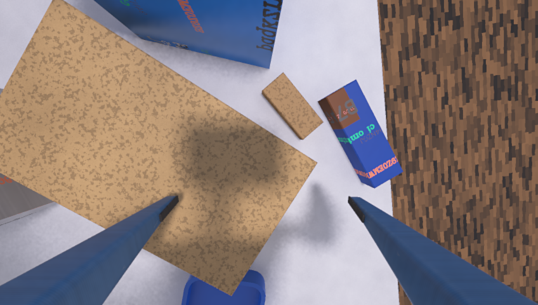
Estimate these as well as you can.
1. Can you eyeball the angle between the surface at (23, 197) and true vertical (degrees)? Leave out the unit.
0
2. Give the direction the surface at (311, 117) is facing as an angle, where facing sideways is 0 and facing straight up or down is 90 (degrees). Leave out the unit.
90
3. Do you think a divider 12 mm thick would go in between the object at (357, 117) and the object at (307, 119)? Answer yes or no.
No.
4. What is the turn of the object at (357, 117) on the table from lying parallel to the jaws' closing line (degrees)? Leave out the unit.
60
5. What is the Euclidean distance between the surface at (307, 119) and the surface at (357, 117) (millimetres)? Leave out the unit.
42
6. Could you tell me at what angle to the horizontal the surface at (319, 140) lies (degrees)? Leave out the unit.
0
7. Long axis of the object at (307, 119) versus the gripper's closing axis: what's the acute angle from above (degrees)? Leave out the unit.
49
